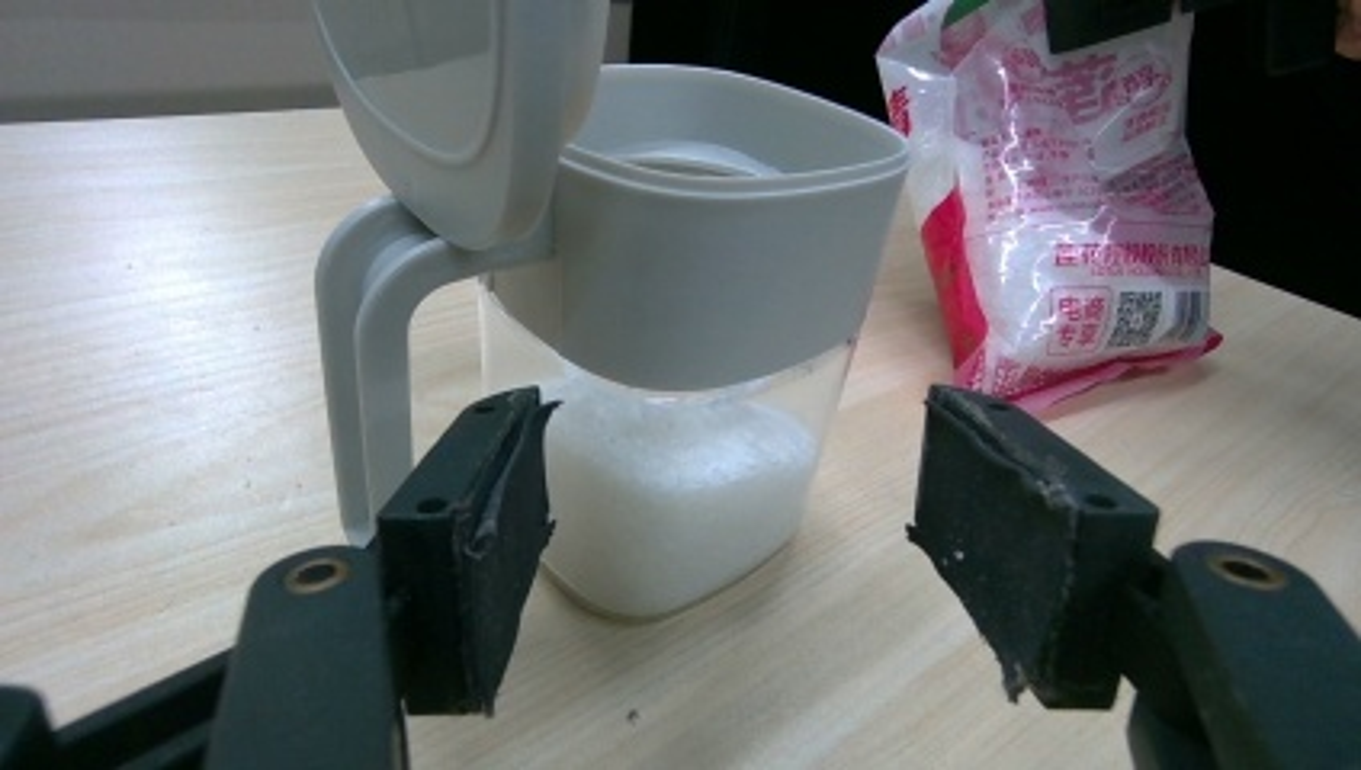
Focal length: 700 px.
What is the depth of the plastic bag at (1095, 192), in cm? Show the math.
Actual span ≈ 10.5 cm
Endpoints: (915, 213), (1199, 180)
Span in pixels = √((1199 - 915)² + (213 - 180)²) = 286 px
Distance from the camera = focal length × actual span / span in pixels = 700 × 10.5 / 286 = 25.7 cm
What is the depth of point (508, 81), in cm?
7.3
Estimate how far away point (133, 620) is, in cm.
14.8
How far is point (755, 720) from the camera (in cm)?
14.6
